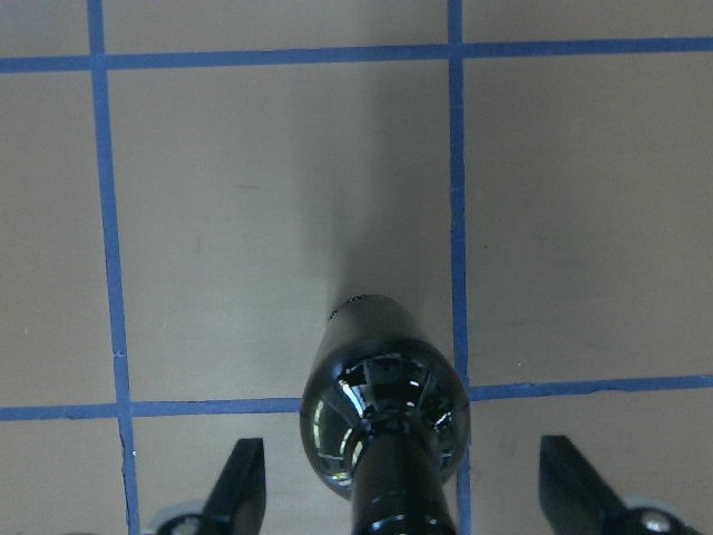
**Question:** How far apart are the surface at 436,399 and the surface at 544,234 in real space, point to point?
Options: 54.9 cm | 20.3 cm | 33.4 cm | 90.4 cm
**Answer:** 20.3 cm

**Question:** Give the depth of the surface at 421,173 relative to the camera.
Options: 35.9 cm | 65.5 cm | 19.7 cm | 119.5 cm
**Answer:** 35.9 cm

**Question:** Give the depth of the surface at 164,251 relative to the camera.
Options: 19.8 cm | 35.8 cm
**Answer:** 35.8 cm

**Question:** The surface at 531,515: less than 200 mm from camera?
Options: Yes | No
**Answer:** No

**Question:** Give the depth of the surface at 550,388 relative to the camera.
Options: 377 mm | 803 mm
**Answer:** 377 mm

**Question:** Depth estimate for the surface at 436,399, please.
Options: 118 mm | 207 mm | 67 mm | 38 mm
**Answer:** 207 mm

